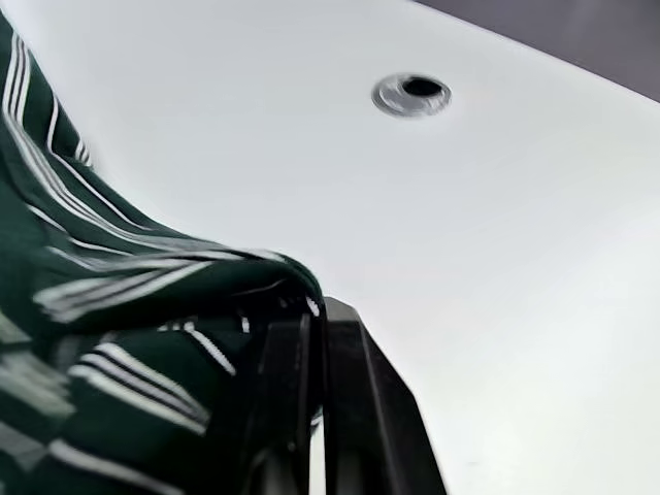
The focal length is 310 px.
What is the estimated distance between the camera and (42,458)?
3.96 inches

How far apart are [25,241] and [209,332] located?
4.98 inches

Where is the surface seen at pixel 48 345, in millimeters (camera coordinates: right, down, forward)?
(-105, 29, 117)

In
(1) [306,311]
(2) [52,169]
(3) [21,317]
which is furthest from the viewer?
(2) [52,169]

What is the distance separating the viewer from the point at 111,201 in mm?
179

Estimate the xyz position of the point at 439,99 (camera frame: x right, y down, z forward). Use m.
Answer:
(0.090, -0.135, 0.252)

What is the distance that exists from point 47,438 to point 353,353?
113 millimetres

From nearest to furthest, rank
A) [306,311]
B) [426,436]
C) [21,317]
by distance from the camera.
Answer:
[426,436] < [306,311] < [21,317]

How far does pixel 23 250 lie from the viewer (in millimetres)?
144

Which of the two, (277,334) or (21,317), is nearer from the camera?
(277,334)

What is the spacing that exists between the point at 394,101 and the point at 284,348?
0.808ft

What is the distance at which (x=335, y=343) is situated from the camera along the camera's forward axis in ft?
0.23

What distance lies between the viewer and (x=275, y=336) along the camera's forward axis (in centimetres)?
7.1

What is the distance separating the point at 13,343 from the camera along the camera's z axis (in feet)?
0.40

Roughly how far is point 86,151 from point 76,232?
93mm

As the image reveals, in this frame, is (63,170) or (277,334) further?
(63,170)

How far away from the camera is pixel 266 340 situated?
7.0 cm

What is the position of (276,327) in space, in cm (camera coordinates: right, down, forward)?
(-1.2, 1.4, 7.3)

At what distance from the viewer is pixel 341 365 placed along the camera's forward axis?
6.4 centimetres

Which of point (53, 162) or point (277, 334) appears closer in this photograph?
point (277, 334)

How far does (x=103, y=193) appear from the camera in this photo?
182 mm

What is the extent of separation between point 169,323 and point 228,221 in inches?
3.90
